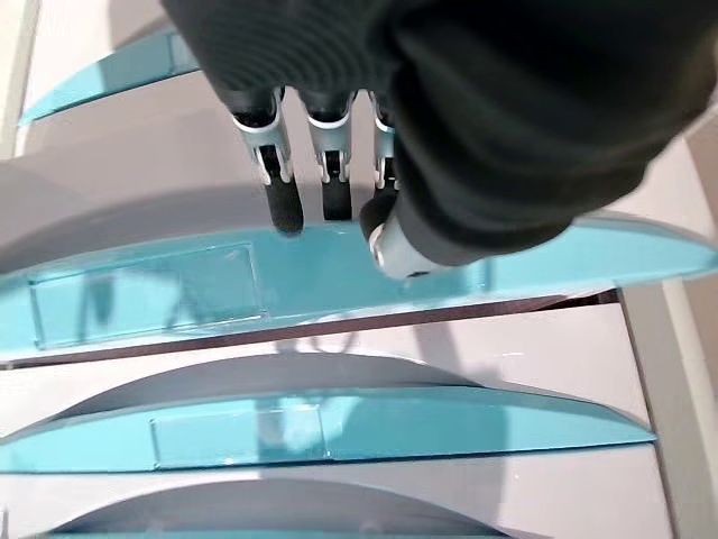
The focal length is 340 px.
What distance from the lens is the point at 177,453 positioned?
0.15 metres

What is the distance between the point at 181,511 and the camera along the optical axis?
157 millimetres

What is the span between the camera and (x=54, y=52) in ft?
1.02

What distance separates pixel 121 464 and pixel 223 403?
0.06 meters

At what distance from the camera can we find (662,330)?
14.9 cm

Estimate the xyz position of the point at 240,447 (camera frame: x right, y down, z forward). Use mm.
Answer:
(-47, 64, 148)

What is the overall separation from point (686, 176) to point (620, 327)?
0.08m

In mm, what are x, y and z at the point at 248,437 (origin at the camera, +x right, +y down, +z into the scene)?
(-44, 59, 148)

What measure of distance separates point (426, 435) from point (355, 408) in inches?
1.24

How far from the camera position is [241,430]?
0.15 metres

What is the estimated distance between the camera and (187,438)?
5.92 inches

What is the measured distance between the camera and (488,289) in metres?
0.14

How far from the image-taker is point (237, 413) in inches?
5.79

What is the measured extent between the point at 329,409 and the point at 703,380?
15.4 cm

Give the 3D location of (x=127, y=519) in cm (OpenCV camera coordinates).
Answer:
(-10.3, 10.2, 16.1)

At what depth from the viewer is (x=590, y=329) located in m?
0.16

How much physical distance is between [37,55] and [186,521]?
0.42 meters
